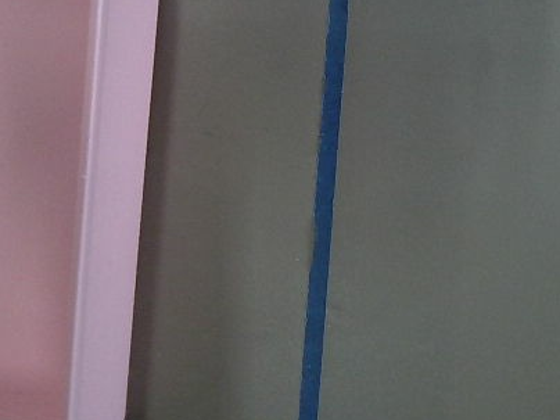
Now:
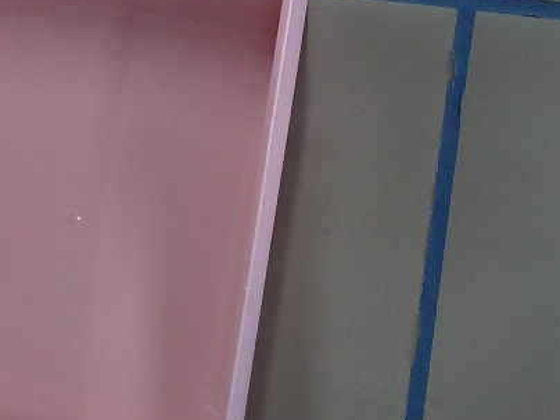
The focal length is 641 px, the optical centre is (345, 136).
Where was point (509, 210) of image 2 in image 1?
[405, 98]
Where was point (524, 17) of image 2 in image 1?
out of view
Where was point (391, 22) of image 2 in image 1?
out of view
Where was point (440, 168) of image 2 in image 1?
[328, 57]
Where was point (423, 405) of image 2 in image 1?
[324, 311]
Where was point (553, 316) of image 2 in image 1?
[456, 208]
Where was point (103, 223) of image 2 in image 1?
out of view
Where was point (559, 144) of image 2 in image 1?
[454, 25]
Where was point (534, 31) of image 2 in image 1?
out of view
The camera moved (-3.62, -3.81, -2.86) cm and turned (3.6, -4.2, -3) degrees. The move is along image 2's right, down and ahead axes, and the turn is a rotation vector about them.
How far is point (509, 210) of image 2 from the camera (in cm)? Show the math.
Match in image 1: (405, 98)
Lens distortion: small
Corrected for the turn = (405, 98) rotated by (-3.6, 4.2, 3) degrees = (454, 143)
Shift in y = 143 - 210 = -67 px
Pixels from centre = 143 - 136 = 7 px
Depth = (focal length * move down - pixels from centre * move ahead) / shift = (641 * (-3.81) - 7 * (-2.86)) / (-67) = (-2442.21 - (-20.02)) / (-67) = -2422.19 / (-67) = 36.2 cm
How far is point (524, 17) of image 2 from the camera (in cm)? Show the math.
Match in image 1: out of view, so can't triangulate
Estimated depth ≈ 36.2 cm
